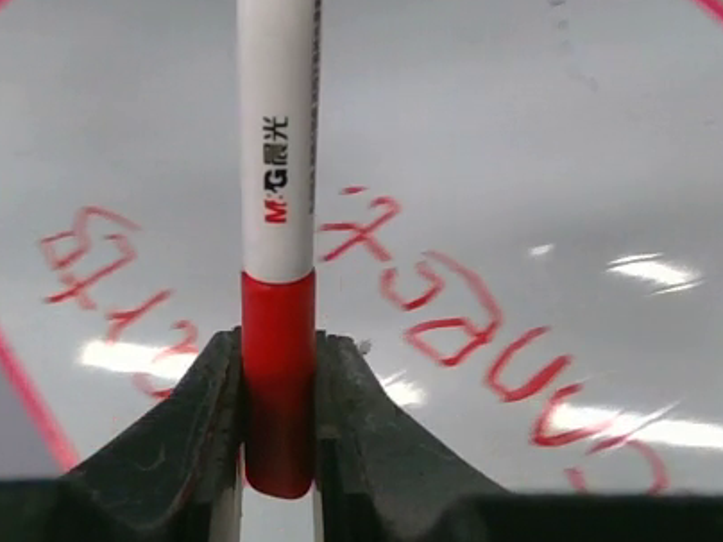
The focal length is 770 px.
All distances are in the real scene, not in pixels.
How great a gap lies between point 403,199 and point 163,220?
97 mm

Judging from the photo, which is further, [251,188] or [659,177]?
[659,177]

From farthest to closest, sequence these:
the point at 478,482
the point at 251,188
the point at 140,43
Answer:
the point at 140,43 → the point at 251,188 → the point at 478,482

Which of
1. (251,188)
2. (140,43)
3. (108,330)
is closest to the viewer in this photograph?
(251,188)

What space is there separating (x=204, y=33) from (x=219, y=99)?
0.032 meters

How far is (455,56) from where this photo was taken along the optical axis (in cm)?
30.1

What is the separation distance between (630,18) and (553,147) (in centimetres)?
5.7

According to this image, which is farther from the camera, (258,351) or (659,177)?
(659,177)

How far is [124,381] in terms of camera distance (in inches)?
11.65

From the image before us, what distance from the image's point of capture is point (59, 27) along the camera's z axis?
1.101 ft

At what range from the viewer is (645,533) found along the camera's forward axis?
33 millimetres

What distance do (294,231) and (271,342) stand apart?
1.9 centimetres

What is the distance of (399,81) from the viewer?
30.3cm

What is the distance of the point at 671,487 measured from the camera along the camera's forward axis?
0.843 feet

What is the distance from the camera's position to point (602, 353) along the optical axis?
269 mm

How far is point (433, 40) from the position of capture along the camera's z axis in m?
0.304

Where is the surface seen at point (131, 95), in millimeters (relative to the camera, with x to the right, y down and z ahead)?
(-99, -75, 322)

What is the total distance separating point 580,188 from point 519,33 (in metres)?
0.066

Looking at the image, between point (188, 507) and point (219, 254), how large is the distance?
24.1 cm

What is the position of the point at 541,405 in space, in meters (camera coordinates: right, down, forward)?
(0.061, 0.046, 0.269)

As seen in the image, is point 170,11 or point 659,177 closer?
point 659,177

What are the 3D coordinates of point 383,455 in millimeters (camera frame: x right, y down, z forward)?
(2, 20, 85)

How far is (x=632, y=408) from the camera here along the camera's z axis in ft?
0.866
